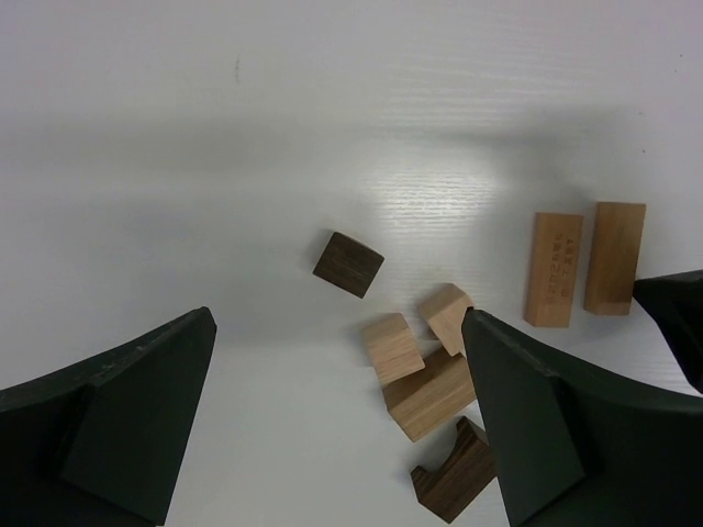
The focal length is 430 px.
Sweeping a ruler's edge top-to-bottom across the picture, which object does it meet first, the larger tan block at [431, 393] or the dark brown cube at [349, 264]?
1: the larger tan block
2: the dark brown cube
Answer: 2
If you pan a magnifier upward starting at the photo's bottom edge, which of the dark brown cube at [349, 264] or the larger tan block at [431, 393] does it pass over first?
1: the larger tan block
2: the dark brown cube
Answer: 1
